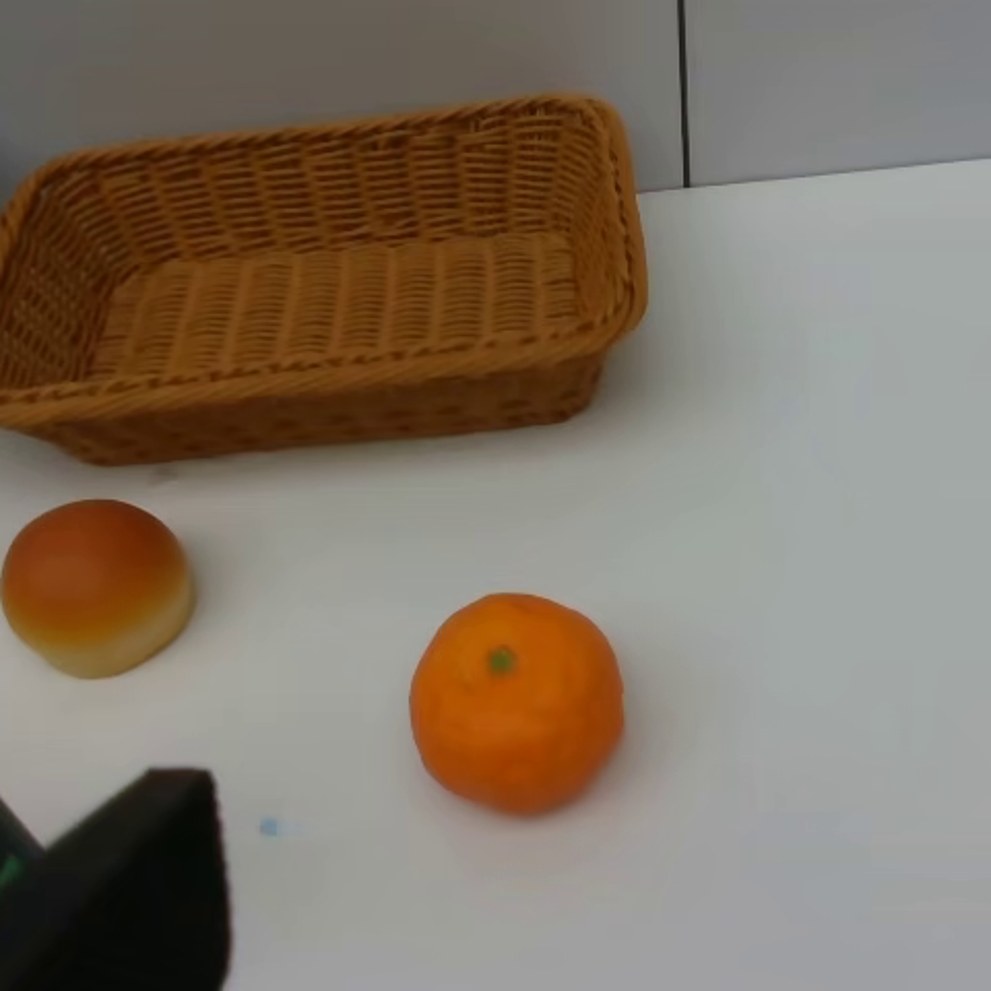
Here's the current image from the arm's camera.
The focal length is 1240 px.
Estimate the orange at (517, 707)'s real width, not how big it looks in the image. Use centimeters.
I'd say 7.1 cm.
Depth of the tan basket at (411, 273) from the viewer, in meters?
Roughly 0.624 m from the viewpoint.
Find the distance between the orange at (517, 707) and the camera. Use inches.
15.5 in.
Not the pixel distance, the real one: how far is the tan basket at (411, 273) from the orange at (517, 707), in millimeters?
Roughly 299 mm.
